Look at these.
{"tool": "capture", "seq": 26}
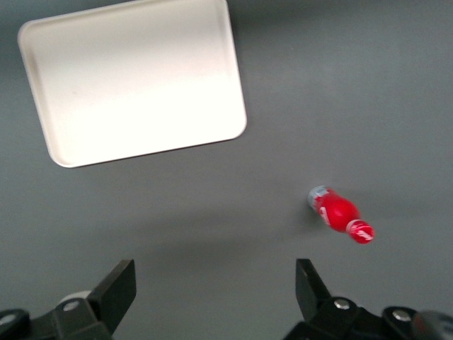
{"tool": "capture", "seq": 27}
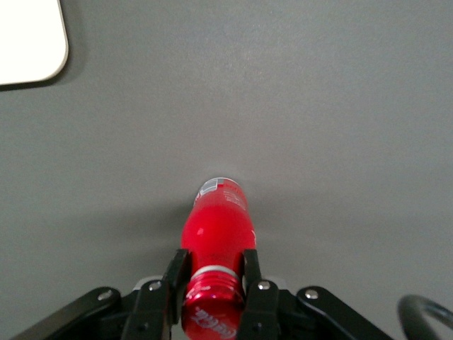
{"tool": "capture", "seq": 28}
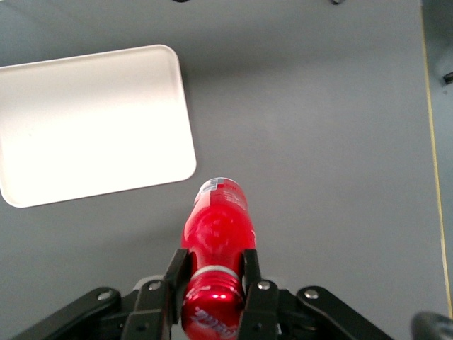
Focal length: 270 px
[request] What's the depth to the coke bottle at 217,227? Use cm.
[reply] 15.3
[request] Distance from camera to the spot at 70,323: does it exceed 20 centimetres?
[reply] no
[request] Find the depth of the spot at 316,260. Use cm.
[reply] 57.9
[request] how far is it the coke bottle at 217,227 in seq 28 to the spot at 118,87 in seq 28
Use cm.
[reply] 46.5
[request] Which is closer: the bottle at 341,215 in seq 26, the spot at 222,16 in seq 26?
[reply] bottle at 341,215 in seq 26
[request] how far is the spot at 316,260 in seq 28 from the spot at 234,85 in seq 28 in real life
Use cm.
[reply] 40.3
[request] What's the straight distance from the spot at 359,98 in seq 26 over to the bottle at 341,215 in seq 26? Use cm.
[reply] 23.6
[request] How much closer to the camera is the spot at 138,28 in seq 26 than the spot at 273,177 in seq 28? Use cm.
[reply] 8.3
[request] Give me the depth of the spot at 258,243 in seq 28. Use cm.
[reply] 56.7
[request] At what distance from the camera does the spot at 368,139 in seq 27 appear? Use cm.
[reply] 29.0
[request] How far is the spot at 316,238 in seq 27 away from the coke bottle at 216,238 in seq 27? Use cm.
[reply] 19.6
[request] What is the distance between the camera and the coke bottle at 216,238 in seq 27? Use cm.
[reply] 14.1
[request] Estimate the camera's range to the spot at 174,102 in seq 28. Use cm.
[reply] 53.3
